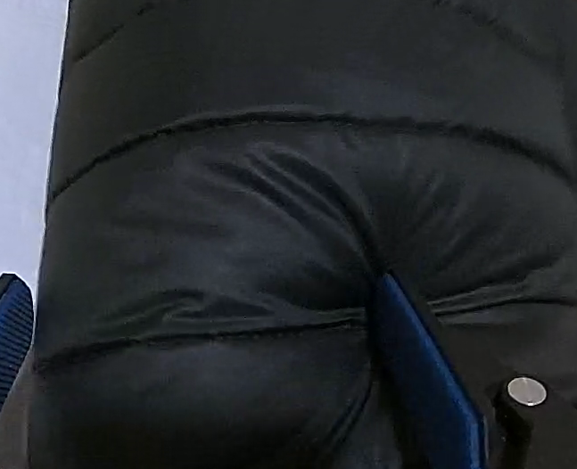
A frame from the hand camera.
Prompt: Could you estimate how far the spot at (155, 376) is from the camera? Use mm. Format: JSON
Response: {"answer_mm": 97}

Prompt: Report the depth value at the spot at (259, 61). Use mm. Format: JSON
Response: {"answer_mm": 119}

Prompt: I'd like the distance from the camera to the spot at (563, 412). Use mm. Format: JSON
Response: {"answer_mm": 74}

